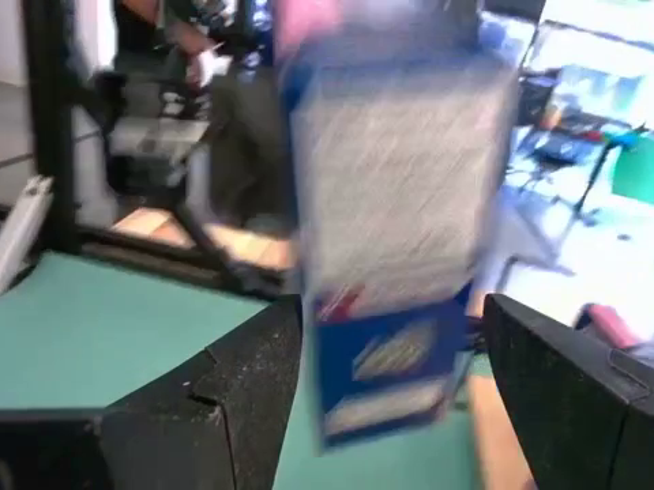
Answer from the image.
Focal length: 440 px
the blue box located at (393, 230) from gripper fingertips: 3 centimeters
